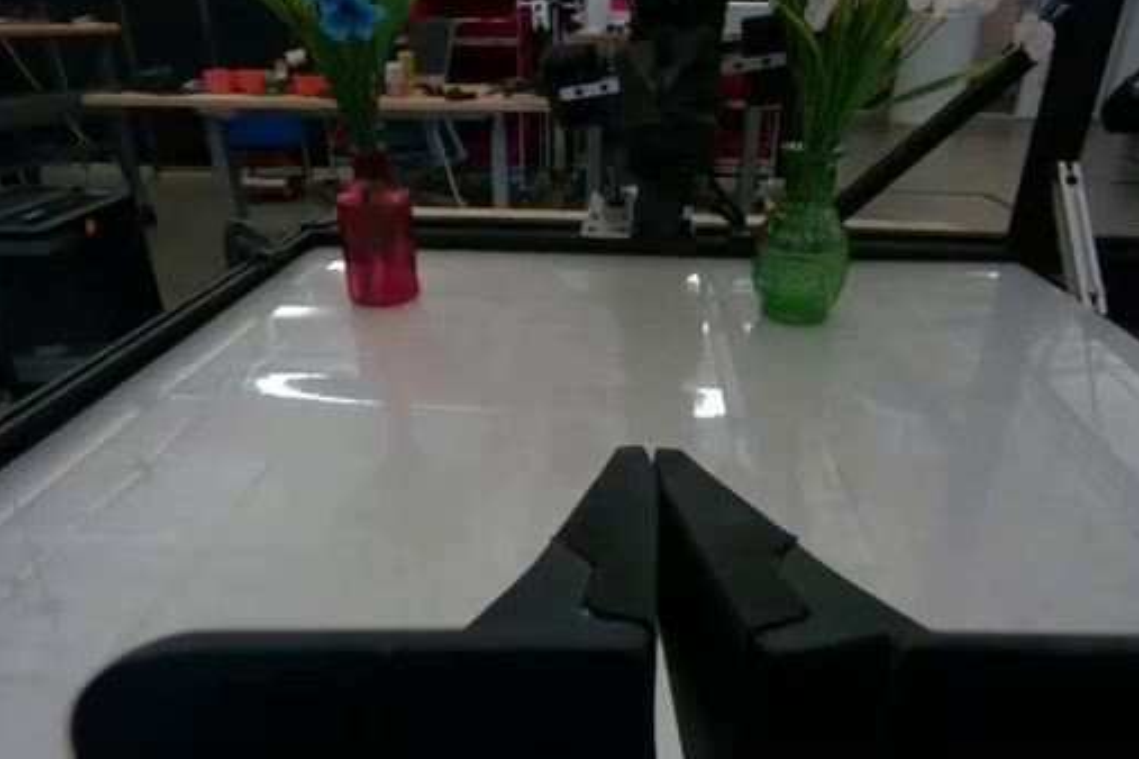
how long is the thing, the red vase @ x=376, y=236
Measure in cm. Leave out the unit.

12.5

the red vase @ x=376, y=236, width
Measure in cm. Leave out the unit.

5.7

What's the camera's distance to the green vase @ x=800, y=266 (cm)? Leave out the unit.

57.1

